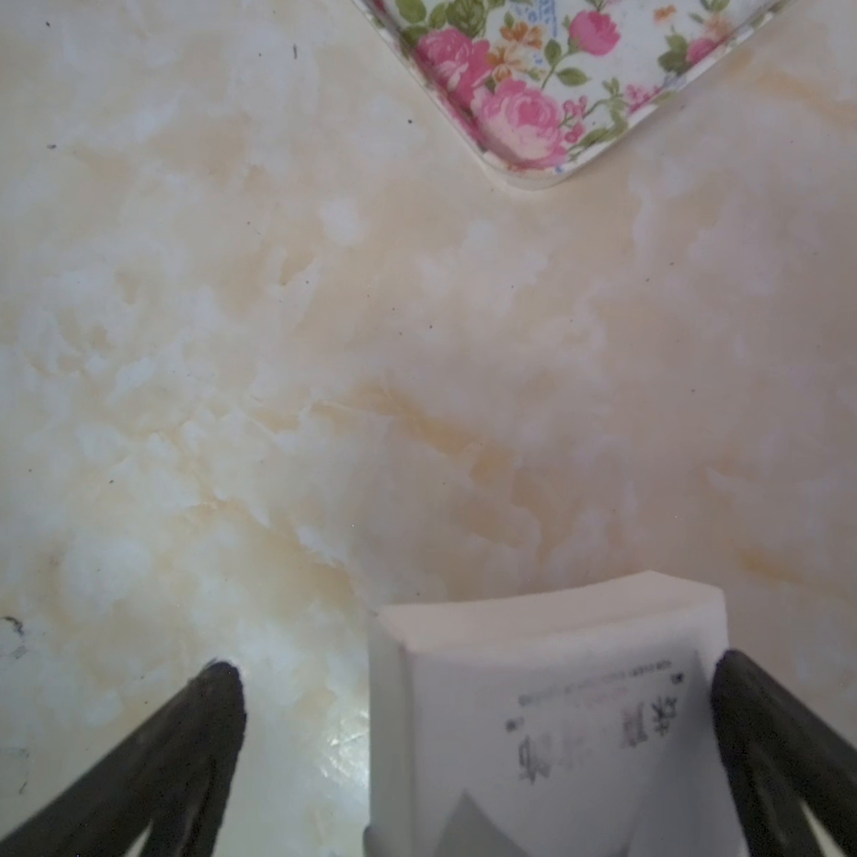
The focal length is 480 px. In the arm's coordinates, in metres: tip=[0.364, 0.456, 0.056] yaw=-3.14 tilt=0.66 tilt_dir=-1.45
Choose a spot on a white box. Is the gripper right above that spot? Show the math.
White box: at (550, 711)
Spot straight below the gripper: (480, 685)
Offset right in the picture ≈ 0.014 m
Offset up in the picture ≈ 0.000 m
Picture right, in the arm's axes = (cos(yaw), sin(yaw)) = (cos(-3.14), sin(-3.14)) = (-1.000, -0.002)
Picture up, in the arm's axes = (-sin(yaw), cos(yaw)) = (0.002, -1.000)
Move = offset right × picture right + offset up × picture up = 0.014 × (-1.000, -0.002) + 0.000 × (0.002, -1.000) = (-0.014, 0.000) m
Target = tip + move = (0.364, 0.456) + (-0.014, 0.000) = (0.350, 0.456) m
Length of the move = √((-0.014)² + 0.000²) = 0.014 m
Lined up (within 0.02 m)? 0.014 < 0.02, so yes
